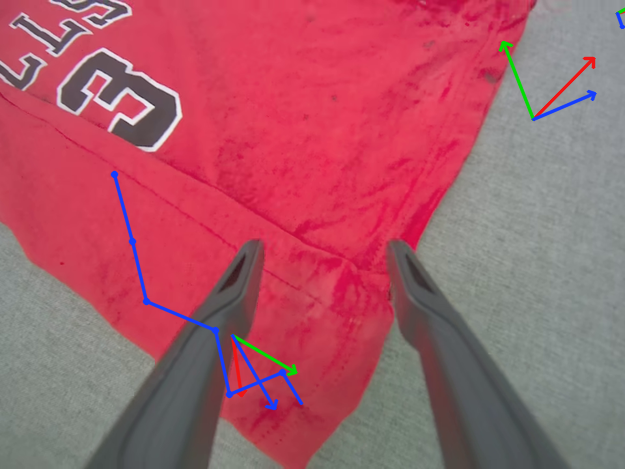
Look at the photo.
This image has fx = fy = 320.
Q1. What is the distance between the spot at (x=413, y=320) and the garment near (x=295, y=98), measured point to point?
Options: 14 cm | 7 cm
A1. 14 cm

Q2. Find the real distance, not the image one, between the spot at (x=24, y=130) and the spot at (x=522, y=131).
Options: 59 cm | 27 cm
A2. 27 cm

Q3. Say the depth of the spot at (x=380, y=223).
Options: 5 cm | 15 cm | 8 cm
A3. 15 cm

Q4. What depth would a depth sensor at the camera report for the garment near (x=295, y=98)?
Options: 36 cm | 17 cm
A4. 17 cm

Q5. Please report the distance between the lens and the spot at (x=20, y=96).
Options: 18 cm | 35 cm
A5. 18 cm

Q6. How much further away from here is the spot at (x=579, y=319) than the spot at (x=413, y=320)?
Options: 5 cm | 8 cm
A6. 5 cm

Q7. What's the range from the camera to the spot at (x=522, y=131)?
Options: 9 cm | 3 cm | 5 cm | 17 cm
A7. 17 cm

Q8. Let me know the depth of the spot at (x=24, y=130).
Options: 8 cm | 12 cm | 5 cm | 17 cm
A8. 17 cm

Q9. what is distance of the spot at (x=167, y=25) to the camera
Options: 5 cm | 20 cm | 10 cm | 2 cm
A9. 20 cm

